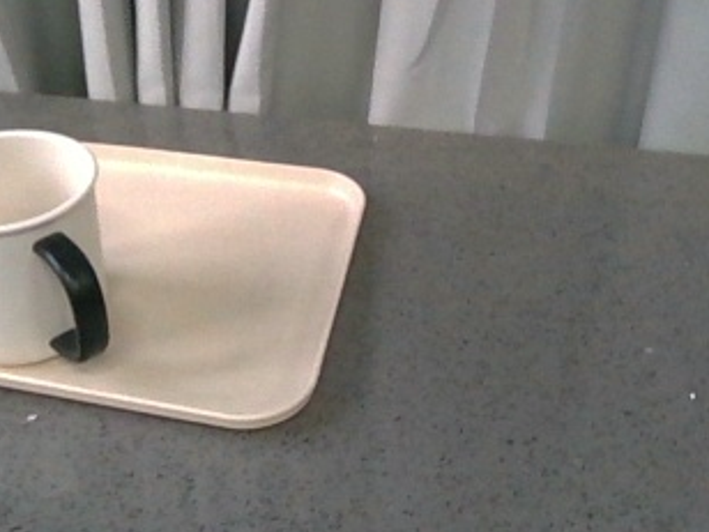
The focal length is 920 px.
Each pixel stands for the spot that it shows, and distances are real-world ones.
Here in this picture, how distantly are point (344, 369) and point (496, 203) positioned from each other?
19.0cm

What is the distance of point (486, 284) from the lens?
1.720 ft

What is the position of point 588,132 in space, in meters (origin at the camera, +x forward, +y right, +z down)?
(0.677, 0.168, -0.097)

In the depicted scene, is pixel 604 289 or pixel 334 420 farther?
pixel 604 289

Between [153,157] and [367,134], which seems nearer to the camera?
[153,157]

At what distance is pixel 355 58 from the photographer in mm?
674

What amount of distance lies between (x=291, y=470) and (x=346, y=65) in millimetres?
364

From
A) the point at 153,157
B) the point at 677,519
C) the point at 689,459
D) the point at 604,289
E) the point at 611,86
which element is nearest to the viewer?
the point at 677,519

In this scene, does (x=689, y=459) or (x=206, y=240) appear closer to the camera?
(x=689, y=459)

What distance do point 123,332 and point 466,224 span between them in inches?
8.81

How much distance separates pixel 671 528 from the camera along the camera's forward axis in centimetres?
39.1

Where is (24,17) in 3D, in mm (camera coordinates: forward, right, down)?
(689, -259, -195)

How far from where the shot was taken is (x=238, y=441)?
16.41 inches

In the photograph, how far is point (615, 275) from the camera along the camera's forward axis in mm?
536

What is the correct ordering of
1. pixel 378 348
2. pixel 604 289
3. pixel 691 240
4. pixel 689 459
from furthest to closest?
pixel 691 240
pixel 604 289
pixel 378 348
pixel 689 459

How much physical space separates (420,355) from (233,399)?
9.8 cm

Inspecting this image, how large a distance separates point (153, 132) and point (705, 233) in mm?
379

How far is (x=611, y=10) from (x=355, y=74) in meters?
0.183

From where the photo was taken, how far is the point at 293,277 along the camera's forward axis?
52.2cm

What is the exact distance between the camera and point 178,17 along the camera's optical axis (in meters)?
0.656

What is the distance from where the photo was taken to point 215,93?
0.687 m

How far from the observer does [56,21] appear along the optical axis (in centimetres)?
69.3

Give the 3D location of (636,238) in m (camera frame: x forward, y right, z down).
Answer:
(0.570, 0.169, -0.017)
